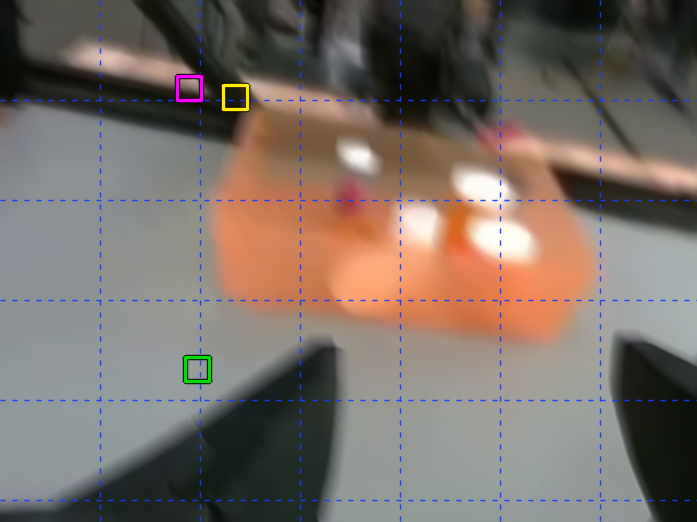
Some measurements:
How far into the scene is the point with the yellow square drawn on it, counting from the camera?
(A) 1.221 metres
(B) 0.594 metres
B
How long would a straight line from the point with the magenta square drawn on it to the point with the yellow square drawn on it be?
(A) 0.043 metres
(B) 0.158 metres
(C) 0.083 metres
C
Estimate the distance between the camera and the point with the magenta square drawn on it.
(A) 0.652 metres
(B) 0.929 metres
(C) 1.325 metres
A
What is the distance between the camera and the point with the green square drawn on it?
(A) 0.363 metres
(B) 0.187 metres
A
